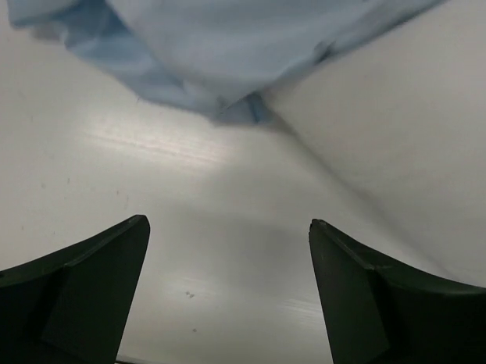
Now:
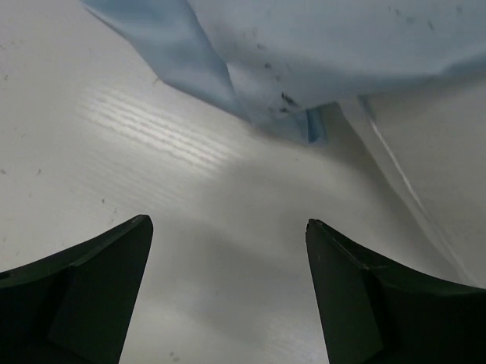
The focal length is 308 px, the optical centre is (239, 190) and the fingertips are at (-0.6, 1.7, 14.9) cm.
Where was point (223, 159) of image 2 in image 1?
[198, 147]
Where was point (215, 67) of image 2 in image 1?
[177, 82]
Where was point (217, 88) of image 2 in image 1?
[179, 97]
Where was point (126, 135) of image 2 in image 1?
[124, 143]
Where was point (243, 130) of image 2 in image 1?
[205, 122]
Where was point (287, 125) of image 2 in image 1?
[235, 113]
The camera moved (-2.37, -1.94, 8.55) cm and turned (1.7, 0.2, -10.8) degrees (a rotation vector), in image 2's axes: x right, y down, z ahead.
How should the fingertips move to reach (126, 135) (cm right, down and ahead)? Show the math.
Same point in image 1: (124, 143)
Lens distortion: small
Corrected for the turn = (124, 143) rotated by (-1.7, -0.2, 10.8) degrees = (133, 132)
Parallax in x = 133 - 126 = 7 px, too small to triangulate
Depth ≈ 22.3 cm
Right of the camera = (x - centre x) · depth / focal length = (126 - 239) · 22.3 / 308 = -8.2 cm
Down from the camera = (y - centre y) · depth / focal length = (135 - 190) · 22.3 / 308 = -4.0 cm
From the fingertips = (right, down, depth) - fingertips = (-8.2, -4.0, 22.3) - (-0.6, 1.7, 14.9) = (-7.6, -5.7, 7.4) cm
Is that point where the fingertips would close? no
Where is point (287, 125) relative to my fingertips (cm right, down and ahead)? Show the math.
Same point in image 1: (235, 113)
Lens distortion: small
Corrected for the turn = (235, 113) rotated by (-1.7, -0.2, 10.8) degrees = (248, 123)
Parallax in x = 248 - 287 = -39 px
Pixels from centre = 248 - 239 = 9 px
Depth = (focal length · move right - pixels from centre · move ahead) / parallax = (308 · (-2.37) - 9 · 8.55) / (-39) = (-729.96 - 76.95) / (-39) = -806.91 / (-39) = 20.7 cm
Right of the camera = (x - centre x) · depth / focal length = (287 - 239) · 20.7 / 308 = 3.2 cm
Down from the camera = (y - centre y) · depth / focal length = (125 - 190) · 20.7 / 308 = -4.4 cm
From the fingertips = (right, down, depth) - fingertips = (3.2, -4.4, 20.7) - (-0.6, 1.7, 14.9) = (3.8, -6.1, 5.8) cm
Is that point where the fingertips would close? no
